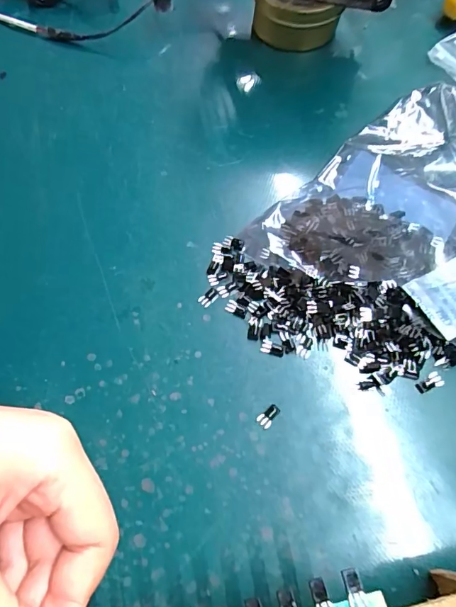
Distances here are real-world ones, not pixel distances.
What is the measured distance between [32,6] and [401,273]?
35.9 centimetres

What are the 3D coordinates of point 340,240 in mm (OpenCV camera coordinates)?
(60, -36, 252)

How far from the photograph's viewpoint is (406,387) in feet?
0.77

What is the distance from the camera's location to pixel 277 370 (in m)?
0.23

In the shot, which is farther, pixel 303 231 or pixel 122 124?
pixel 122 124

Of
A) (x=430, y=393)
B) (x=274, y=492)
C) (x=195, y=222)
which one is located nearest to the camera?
(x=274, y=492)

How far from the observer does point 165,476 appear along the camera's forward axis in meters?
0.21

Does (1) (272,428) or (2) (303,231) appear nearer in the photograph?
(1) (272,428)

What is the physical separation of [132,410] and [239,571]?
0.08 meters

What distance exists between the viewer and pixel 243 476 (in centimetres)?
21.1

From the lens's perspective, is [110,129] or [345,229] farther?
[110,129]

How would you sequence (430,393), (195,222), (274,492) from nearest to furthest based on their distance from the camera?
(274,492) → (430,393) → (195,222)

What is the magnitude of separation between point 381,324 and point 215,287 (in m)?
0.09

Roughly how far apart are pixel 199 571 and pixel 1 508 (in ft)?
0.30

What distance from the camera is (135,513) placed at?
0.20 metres

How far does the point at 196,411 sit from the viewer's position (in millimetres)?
220

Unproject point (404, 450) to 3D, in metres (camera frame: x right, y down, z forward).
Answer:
(0.080, 0.068, 0.223)

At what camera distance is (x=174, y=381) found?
225mm

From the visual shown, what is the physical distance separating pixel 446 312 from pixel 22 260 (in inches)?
9.17

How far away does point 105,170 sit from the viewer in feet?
0.88

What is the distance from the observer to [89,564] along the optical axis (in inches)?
6.22

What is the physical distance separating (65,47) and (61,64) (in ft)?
0.06

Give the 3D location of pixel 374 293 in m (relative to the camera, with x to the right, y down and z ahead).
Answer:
(0.075, -0.007, 0.244)
